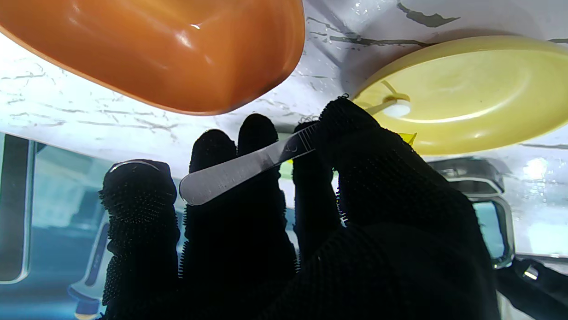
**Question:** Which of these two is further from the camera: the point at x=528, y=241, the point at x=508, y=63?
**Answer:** the point at x=528, y=241

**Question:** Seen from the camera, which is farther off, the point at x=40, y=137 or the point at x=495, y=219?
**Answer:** the point at x=40, y=137

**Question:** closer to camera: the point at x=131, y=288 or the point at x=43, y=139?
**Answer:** the point at x=131, y=288

